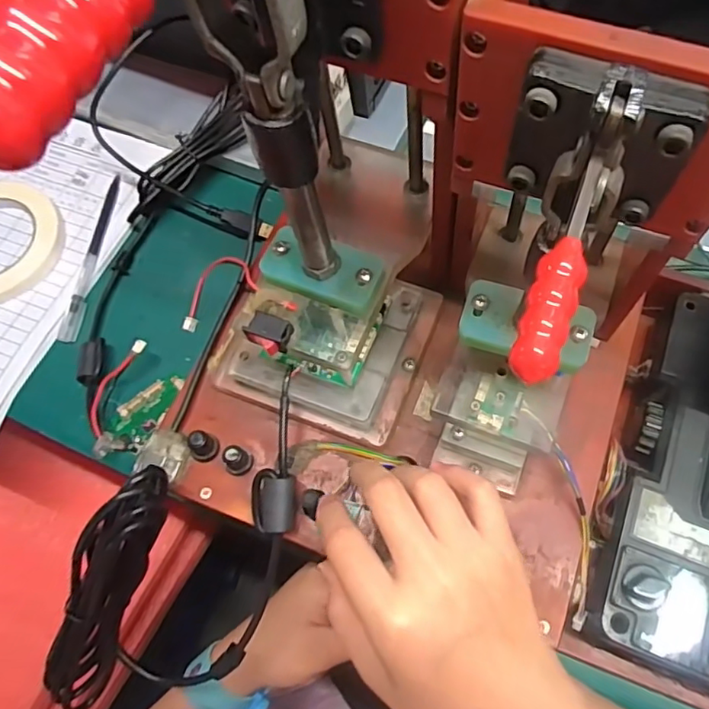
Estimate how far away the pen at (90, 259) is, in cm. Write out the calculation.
Edge pixels: (120, 176), (65, 342)
True span parallel to the image plane ≈ 14.6 cm
Apparent span = sqrt((120 - 65)^2 + (342 - 176)^2) = 175 px
Focal length ≈ 560 px
Depth = focal length * true span / apparent span = 560 * 14.6 / 175 = 46.7 cm
